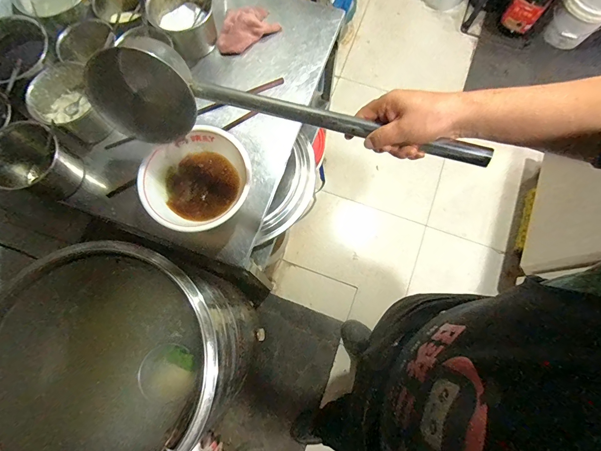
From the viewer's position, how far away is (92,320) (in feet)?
2.617

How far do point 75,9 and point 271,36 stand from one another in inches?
16.13

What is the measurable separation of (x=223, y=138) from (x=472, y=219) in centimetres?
125.2

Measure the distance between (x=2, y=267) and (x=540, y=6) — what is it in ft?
7.424

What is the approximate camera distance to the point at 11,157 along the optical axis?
2.023ft

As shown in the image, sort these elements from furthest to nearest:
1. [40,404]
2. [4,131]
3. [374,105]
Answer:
[40,404] > [4,131] > [374,105]

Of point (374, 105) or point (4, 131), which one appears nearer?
point (374, 105)

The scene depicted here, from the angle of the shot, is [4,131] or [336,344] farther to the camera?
[336,344]

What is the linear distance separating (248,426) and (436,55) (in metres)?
1.949

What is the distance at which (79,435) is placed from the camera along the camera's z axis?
25.79 inches

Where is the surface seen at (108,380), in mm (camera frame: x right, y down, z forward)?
(-435, 351, 739)

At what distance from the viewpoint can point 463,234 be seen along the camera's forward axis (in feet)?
4.793

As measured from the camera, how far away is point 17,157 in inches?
24.66

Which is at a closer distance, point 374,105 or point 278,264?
point 374,105

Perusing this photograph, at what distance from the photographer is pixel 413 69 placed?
163.1cm

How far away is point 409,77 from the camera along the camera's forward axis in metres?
1.622

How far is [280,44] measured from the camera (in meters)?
0.772

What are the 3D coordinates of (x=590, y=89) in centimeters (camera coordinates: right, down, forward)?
(29.6, -13.8, 34.9)

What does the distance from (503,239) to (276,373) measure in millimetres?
1110

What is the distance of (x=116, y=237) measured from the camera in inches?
41.53

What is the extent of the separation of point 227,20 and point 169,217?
48.7 centimetres

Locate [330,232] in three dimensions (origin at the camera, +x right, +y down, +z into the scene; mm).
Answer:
(129, 29, 1459)

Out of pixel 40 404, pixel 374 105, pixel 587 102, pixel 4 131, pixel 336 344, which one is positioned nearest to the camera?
pixel 587 102
